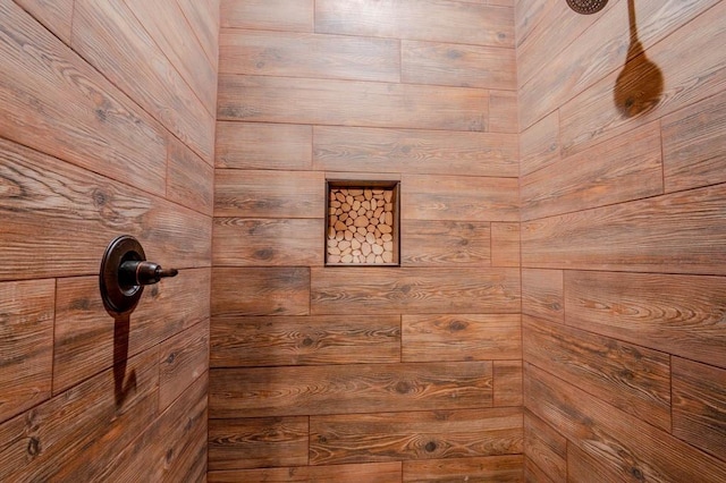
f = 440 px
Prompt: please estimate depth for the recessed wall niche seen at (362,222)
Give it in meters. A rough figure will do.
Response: 1.72m

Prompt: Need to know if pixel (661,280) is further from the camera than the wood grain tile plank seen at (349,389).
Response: No

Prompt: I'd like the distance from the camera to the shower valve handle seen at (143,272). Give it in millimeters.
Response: 984mm

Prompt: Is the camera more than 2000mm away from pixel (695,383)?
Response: No

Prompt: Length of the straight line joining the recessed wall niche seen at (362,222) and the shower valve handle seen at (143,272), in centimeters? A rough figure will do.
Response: 90cm

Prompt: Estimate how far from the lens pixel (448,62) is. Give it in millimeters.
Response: 1736mm

